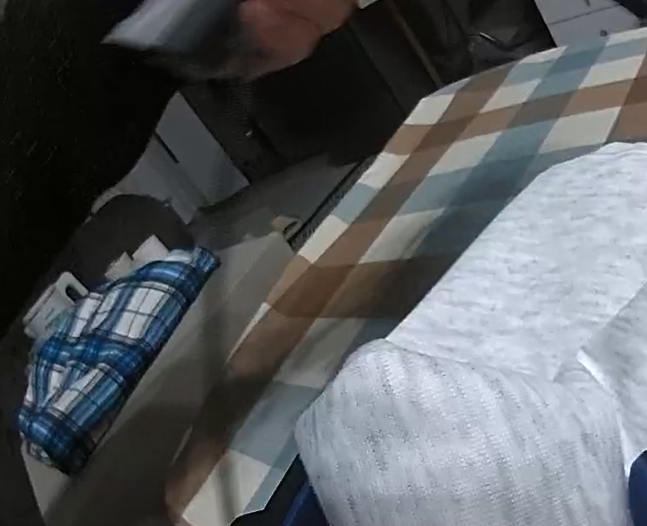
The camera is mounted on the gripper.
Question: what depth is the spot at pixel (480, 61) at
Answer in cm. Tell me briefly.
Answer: Somewhere near 166.0 cm.

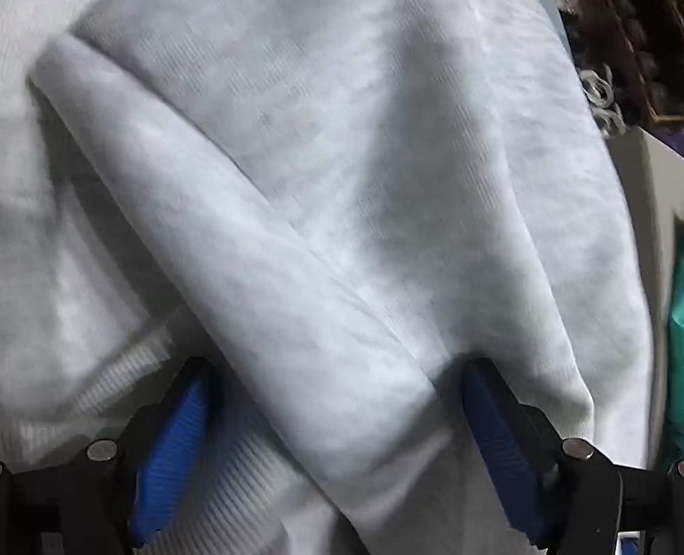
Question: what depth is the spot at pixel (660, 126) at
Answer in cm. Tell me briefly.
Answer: Somewhere near 93.6 cm.

